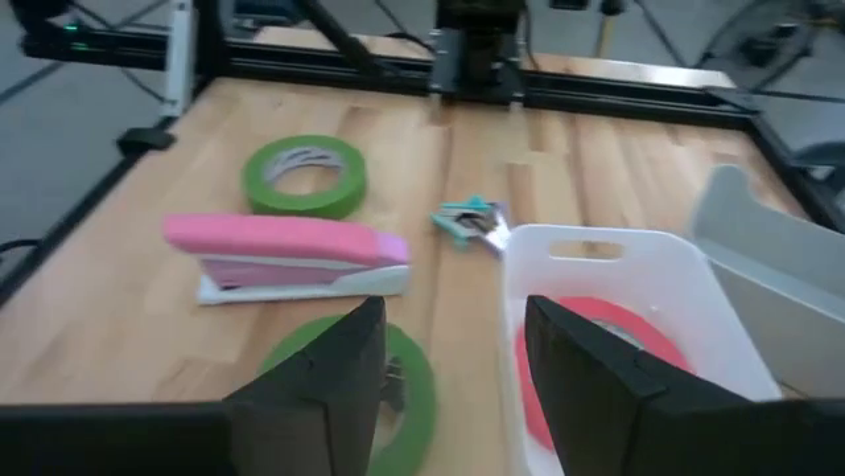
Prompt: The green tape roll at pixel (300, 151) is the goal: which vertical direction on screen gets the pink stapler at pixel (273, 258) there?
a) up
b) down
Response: a) up

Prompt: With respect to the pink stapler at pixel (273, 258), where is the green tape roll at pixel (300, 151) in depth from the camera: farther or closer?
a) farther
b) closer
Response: a) farther

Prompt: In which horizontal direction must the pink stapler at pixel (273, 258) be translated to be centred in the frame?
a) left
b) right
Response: b) right

